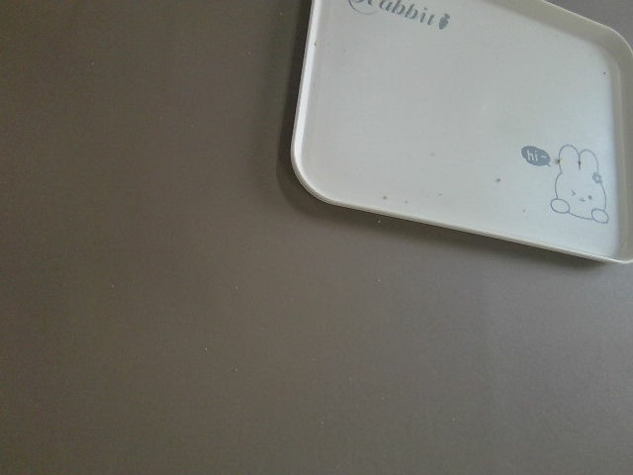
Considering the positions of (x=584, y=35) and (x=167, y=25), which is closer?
(x=167, y=25)

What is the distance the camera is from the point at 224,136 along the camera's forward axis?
299 millimetres

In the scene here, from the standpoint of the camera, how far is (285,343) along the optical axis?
28.4 centimetres

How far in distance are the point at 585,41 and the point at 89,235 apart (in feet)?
1.46

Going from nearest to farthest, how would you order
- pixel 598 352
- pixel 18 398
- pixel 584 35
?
pixel 18 398 → pixel 598 352 → pixel 584 35

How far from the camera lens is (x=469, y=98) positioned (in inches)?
14.38

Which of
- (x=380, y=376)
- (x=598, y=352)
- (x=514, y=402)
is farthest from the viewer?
(x=598, y=352)

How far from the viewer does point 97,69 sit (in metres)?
0.28

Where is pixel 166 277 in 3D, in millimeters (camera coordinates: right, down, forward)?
(-88, 22, 271)

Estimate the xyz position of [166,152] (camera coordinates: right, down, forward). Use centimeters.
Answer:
(-9.3, -5.4, 28.5)

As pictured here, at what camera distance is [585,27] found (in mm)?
415

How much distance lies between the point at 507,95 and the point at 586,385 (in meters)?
0.23

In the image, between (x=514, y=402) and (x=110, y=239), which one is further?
(x=514, y=402)

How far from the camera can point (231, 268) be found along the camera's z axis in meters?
0.28

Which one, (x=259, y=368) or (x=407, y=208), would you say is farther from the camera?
(x=407, y=208)

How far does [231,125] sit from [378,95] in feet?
0.37

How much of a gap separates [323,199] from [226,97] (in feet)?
0.31

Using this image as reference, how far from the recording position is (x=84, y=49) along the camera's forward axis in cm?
28.3

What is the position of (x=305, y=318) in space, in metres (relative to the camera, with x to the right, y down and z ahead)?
(-0.007, 0.049, 0.291)

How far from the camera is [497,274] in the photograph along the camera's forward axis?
0.34 meters

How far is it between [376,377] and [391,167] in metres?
0.15

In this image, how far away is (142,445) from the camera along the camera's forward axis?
25.0 cm

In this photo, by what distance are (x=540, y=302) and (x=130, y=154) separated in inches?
12.10
